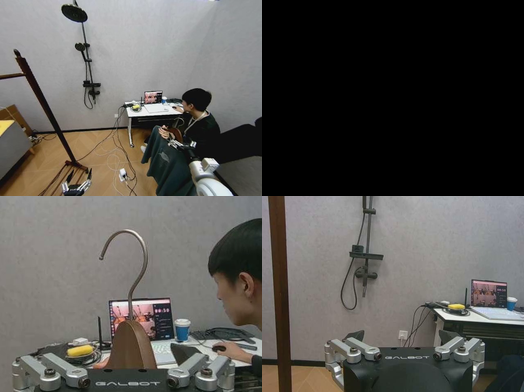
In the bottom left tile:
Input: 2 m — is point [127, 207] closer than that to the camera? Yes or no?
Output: yes
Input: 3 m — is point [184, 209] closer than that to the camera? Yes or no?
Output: yes
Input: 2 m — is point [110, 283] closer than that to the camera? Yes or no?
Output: yes
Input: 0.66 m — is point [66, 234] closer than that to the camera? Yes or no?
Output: no
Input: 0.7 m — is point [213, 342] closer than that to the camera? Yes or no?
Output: no
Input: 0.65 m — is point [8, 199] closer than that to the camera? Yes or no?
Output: no
